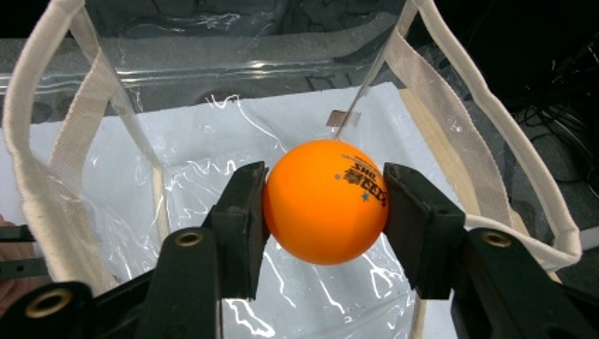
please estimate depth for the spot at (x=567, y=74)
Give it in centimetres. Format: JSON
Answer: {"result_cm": 146.1}
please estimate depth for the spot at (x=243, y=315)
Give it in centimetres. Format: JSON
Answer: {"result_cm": 28.1}
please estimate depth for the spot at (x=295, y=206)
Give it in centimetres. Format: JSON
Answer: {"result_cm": 8.6}
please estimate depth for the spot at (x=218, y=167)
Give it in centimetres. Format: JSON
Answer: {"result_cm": 34.1}
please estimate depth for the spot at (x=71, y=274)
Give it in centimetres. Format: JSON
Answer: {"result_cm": 9.2}
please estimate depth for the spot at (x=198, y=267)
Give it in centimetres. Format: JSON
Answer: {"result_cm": 5.8}
